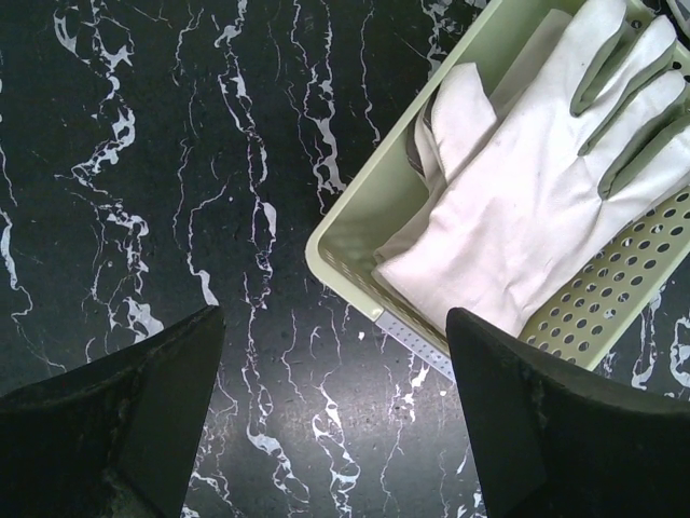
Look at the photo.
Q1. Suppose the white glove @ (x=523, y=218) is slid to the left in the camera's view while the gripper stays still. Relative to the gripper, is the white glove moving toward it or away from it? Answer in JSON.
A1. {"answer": "toward it"}

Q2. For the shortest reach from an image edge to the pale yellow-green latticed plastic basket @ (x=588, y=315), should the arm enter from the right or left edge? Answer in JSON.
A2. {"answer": "right"}

